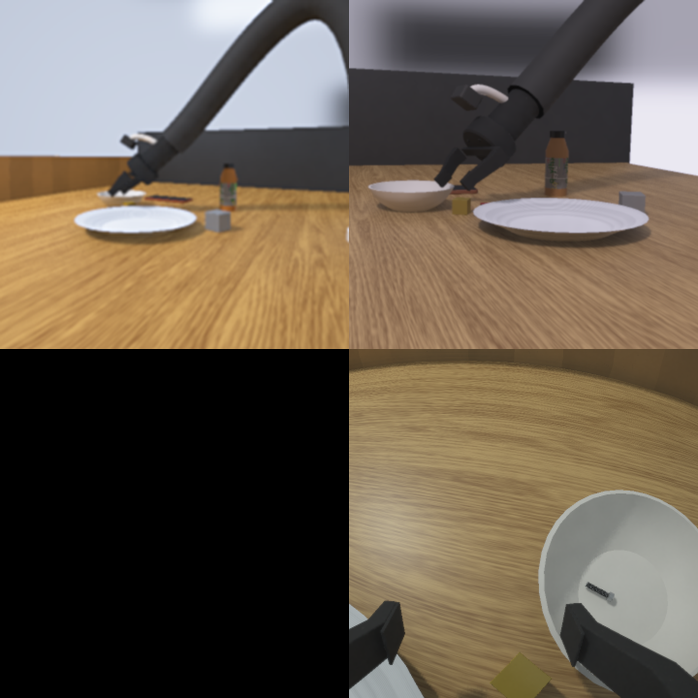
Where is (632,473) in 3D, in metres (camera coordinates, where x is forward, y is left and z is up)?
(0.235, -0.109, 0.049)

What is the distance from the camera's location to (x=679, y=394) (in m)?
0.36

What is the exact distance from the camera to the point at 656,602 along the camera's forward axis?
16.2cm

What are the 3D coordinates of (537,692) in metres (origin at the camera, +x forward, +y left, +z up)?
(0.112, -0.010, -0.087)

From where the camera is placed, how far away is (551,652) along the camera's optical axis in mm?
145

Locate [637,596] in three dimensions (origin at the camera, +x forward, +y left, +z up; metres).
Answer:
(0.164, -0.082, -0.051)

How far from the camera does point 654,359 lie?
320 mm

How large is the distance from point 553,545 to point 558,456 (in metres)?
0.12

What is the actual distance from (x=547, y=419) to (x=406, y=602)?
237 mm

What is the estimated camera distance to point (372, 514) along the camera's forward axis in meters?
0.19

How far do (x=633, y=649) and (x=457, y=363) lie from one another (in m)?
0.46

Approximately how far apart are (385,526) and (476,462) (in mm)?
100

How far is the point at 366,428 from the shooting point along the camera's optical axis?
0.857 ft

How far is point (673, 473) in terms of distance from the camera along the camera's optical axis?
0.795ft

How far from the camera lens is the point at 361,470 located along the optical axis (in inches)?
8.64

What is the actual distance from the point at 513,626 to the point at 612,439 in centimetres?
21.9

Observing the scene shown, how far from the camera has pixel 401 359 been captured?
38.5 centimetres
